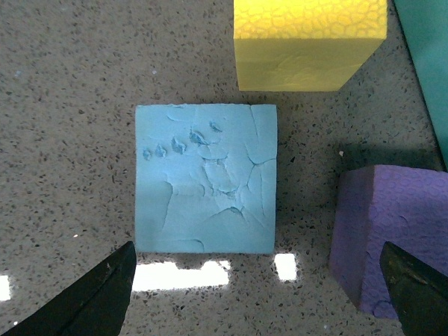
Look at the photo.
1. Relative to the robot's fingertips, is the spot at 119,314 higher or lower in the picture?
In the picture, the spot at 119,314 appears lower than the robot's fingertips.
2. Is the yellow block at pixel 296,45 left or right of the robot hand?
The yellow block at pixel 296,45? right.
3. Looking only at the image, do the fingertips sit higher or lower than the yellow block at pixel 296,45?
In the image, the fingertips appear lower than the yellow block at pixel 296,45.
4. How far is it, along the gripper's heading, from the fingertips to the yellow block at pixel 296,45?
That'd be 2.0 inches.
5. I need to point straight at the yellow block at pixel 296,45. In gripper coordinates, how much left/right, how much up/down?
Move the gripper 0.7 inches right and 2.3 inches up.
